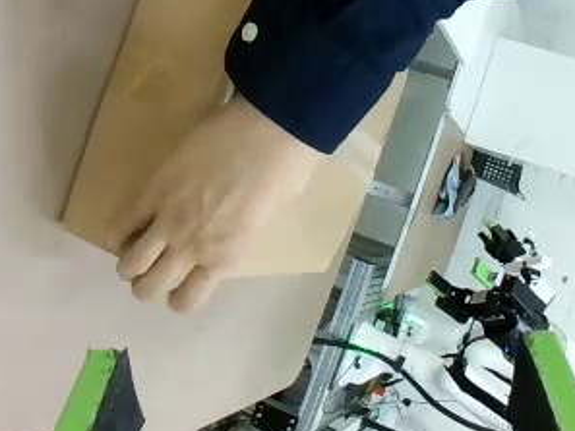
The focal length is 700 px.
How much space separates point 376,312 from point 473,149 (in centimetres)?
73.2

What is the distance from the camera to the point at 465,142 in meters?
2.40

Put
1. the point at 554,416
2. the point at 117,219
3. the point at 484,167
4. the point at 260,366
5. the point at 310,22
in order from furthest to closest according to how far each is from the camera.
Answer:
the point at 484,167, the point at 260,366, the point at 117,219, the point at 310,22, the point at 554,416

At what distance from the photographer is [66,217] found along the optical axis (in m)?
0.51

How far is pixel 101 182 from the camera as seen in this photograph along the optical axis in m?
0.50

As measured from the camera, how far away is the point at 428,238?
8.015ft

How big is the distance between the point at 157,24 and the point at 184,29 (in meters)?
0.03

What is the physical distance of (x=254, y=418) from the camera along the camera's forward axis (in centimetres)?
217.8

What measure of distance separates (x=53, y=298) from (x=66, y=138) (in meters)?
0.14

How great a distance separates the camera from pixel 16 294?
1.610 feet

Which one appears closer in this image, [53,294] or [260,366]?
[53,294]

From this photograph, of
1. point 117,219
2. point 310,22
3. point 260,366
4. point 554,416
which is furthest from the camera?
point 260,366

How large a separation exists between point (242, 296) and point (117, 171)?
0.41 meters

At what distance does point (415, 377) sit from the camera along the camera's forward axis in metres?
2.08

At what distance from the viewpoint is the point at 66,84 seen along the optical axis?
1.513 ft

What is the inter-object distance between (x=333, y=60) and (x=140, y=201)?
15.3 centimetres

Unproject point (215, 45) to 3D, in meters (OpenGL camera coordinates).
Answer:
(-0.049, 0.116, -0.467)

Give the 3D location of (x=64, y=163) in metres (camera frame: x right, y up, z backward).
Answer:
(-0.161, 0.036, -0.491)

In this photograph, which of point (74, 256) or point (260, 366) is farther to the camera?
point (260, 366)

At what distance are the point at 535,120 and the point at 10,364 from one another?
2110 mm

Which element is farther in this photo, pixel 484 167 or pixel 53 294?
pixel 484 167

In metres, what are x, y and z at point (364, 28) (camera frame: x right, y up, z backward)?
(0.044, 0.105, -0.384)

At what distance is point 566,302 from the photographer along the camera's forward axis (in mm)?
3342
